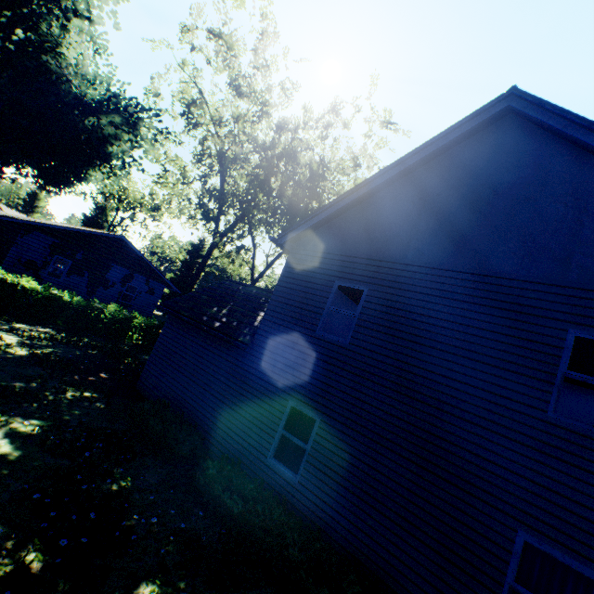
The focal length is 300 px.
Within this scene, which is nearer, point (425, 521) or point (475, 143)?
point (425, 521)

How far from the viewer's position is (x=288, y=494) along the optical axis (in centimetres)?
709

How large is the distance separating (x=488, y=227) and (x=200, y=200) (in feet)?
84.5

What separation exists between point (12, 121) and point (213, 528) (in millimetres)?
31495

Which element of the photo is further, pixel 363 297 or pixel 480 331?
pixel 363 297

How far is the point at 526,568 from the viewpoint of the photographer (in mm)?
4891

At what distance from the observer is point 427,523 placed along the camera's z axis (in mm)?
5496

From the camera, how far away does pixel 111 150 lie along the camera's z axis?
21.3 m

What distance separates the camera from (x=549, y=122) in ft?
20.5

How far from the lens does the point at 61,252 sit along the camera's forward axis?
66.7 feet

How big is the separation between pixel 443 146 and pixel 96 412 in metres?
12.1

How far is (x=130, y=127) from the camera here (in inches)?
811

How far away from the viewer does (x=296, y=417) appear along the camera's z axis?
317 inches

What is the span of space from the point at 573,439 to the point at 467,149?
6720mm

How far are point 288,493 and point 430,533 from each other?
315cm

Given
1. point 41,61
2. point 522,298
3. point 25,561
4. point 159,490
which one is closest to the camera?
point 25,561

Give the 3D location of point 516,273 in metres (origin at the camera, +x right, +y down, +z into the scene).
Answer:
(4.51, -0.49, 6.10)

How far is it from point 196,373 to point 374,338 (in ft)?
20.9

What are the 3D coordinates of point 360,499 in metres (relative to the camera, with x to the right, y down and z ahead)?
(1.33, 4.25, 6.22)

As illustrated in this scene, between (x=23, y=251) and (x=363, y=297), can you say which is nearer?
(x=363, y=297)

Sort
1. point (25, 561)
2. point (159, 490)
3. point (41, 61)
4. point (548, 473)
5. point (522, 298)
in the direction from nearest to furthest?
point (25, 561) < point (548, 473) < point (522, 298) < point (159, 490) < point (41, 61)

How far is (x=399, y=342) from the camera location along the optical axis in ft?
22.6

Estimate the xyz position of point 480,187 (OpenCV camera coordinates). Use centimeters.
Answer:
(439, -261, 712)
